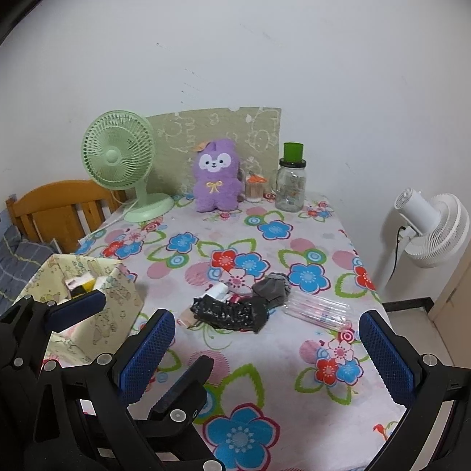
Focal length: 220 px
| width (the purple plush toy) (centimeters) | 12.5 |
| viewer distance to the white floor fan at [435, 225] (centimeters) | 58.3 |
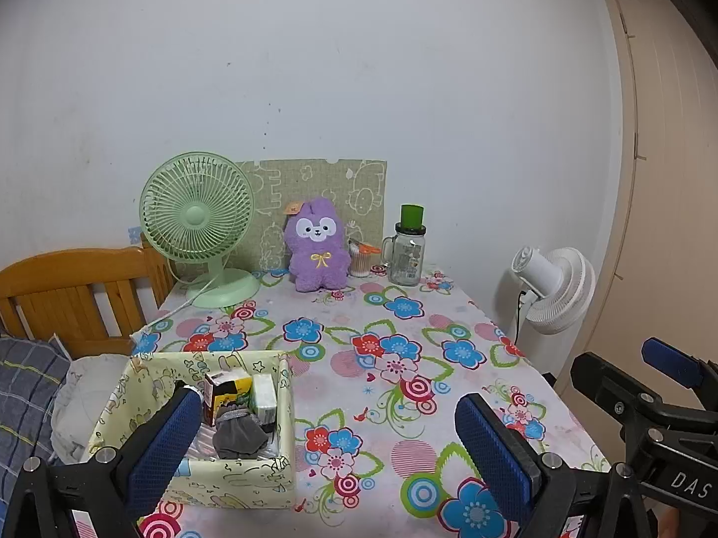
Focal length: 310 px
| viewer distance to the green lid (centimeters) | 65.5 |
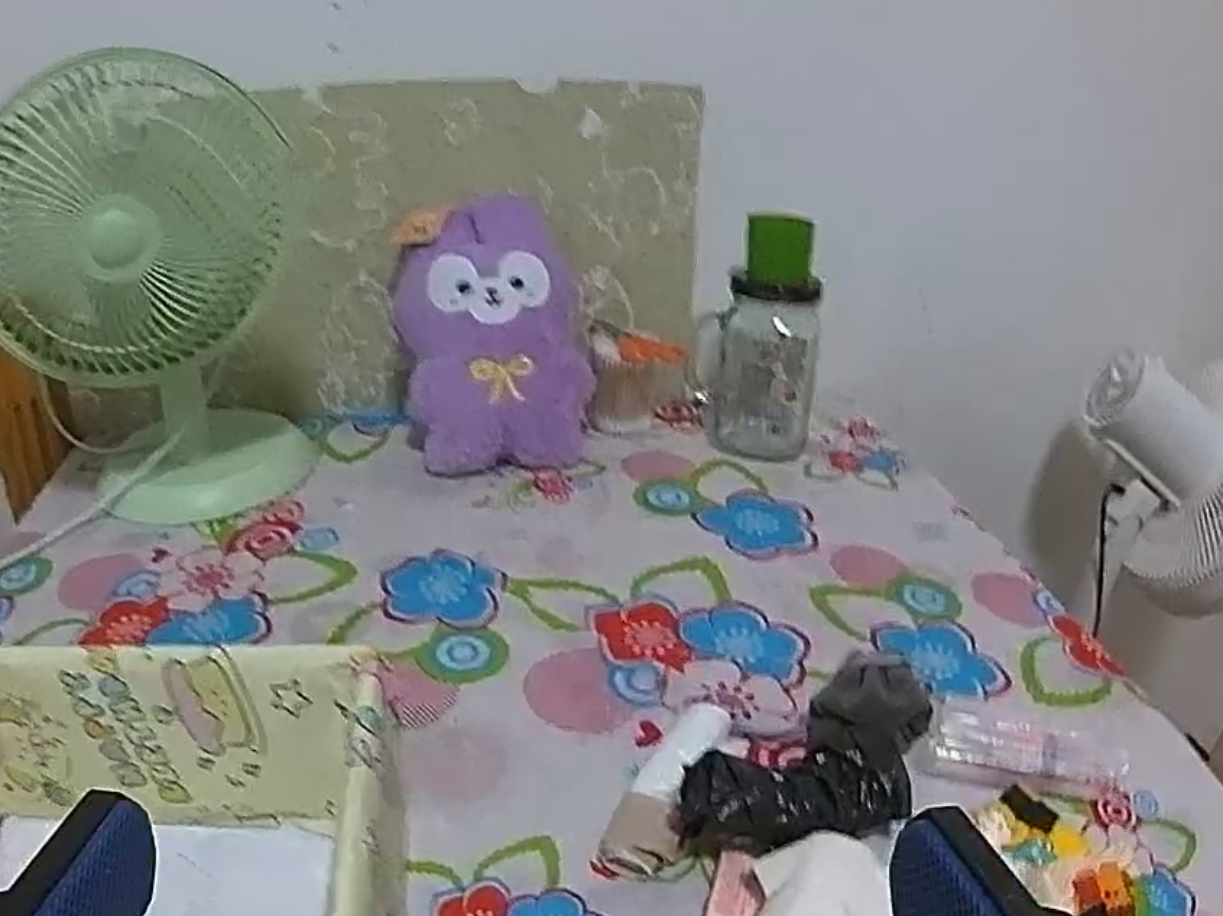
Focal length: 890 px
| viewer distance to the purple plush toy (centimeters) | 64.0 |
